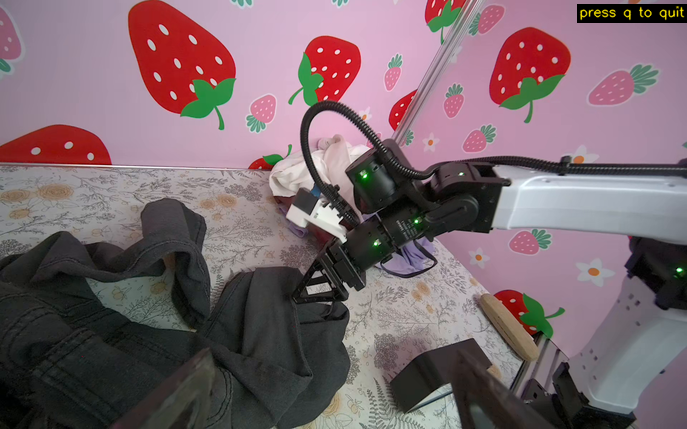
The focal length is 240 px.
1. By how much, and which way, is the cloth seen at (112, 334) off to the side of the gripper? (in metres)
0.253 to the left
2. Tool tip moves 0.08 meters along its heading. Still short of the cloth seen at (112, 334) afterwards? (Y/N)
Y.
